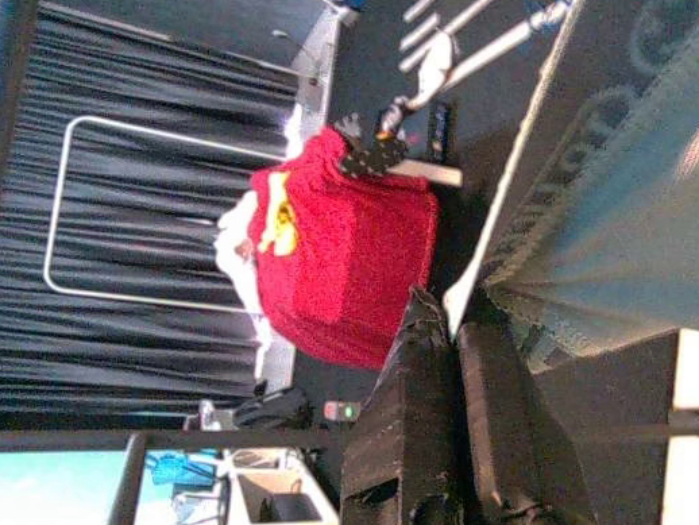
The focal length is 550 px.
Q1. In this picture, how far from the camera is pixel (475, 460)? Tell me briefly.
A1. 63 mm or so.

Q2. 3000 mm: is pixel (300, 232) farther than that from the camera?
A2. no

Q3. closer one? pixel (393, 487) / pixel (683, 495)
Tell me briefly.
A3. Looks like pixel (393, 487).

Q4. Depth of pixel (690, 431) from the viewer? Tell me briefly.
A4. That's 713 mm.

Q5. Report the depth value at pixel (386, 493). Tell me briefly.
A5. The depth is 65 mm.

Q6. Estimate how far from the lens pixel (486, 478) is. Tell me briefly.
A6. Pixel (486, 478) sits about 60 mm away.

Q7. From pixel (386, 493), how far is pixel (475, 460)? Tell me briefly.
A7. 11 mm or so.

